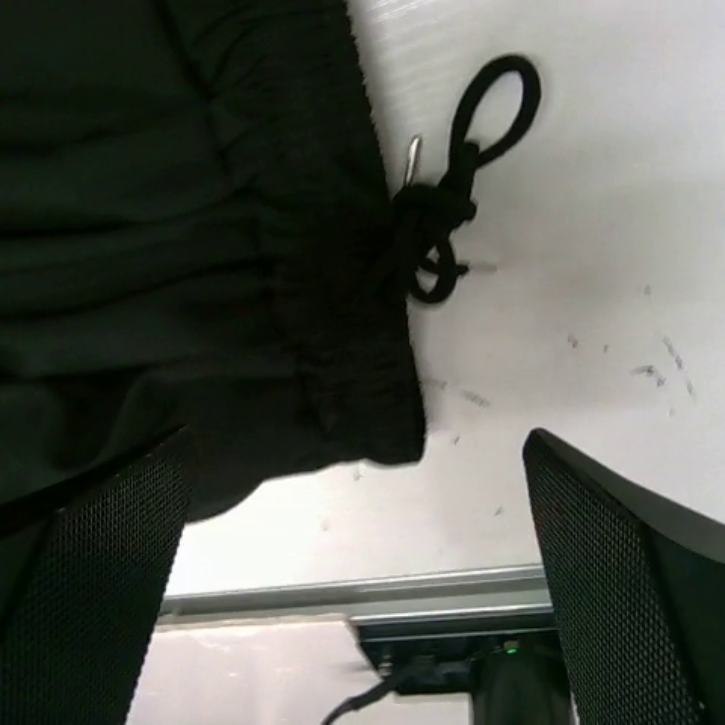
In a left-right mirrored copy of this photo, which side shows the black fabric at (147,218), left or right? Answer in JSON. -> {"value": "right"}
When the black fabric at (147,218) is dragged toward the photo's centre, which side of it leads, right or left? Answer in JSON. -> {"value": "right"}
